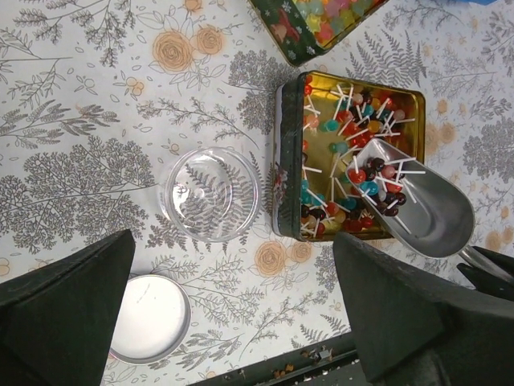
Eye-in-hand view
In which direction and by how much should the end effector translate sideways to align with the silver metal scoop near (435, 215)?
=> Right by 215 millimetres.
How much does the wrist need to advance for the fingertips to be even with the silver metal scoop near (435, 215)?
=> 138 millimetres.
